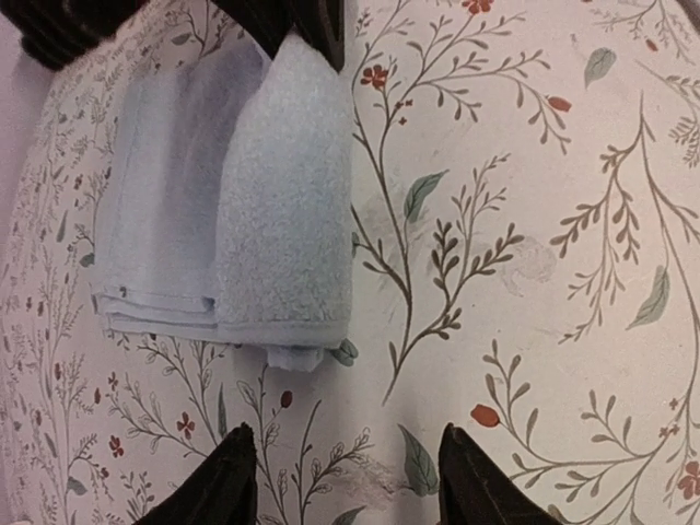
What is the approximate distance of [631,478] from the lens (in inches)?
3.71

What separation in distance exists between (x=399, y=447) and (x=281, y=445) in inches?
2.14

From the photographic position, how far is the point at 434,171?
0.498ft

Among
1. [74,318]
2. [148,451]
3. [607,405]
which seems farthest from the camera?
[74,318]

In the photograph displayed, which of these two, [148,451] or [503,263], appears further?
[148,451]

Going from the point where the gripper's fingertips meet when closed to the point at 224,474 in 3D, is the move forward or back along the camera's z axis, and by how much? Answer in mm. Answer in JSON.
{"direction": "back", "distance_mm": 25}

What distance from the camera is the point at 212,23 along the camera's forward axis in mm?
250

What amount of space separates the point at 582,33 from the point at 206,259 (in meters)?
0.23

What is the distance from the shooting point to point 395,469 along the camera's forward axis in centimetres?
13.1

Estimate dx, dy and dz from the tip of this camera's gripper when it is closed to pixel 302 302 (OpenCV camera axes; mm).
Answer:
(-15, -37, 26)

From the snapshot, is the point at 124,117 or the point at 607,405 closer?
the point at 607,405

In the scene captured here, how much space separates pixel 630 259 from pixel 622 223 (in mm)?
14

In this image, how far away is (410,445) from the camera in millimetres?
131

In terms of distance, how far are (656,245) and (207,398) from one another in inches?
8.46

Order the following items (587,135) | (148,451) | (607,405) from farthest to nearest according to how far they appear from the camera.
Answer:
(148,451), (587,135), (607,405)

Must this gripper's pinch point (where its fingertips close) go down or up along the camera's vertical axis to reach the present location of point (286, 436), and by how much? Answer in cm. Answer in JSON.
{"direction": "down", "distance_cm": 2.8}

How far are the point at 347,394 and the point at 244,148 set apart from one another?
0.10m

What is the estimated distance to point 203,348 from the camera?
0.588ft

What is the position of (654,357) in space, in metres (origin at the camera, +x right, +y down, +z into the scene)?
(0.114, 0.037, 0.102)

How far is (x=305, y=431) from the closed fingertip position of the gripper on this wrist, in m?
0.06

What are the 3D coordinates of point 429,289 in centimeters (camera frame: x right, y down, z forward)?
(3.2, 1.3, 14.3)

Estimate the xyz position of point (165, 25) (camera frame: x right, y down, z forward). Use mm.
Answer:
(-177, -226, 287)

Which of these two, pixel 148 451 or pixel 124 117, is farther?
pixel 124 117

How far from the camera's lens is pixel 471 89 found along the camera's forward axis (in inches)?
6.01

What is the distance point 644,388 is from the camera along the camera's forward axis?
10.1cm

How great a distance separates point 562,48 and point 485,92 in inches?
1.93

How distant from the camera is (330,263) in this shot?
0.13 m
